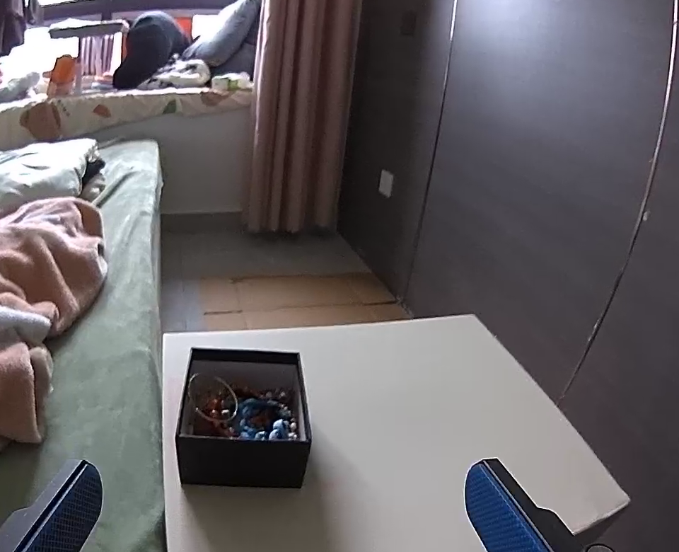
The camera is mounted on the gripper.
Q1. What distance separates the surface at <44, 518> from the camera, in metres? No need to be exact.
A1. Somewhere near 0.06 m.

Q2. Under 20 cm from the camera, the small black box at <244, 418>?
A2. No.

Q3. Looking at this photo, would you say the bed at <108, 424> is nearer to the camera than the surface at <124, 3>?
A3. Yes.

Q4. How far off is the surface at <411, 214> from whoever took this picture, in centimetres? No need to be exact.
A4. It's about 147 cm away.

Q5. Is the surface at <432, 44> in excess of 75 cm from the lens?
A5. Yes.

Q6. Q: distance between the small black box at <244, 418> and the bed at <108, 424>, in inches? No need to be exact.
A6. About 5 in apart.

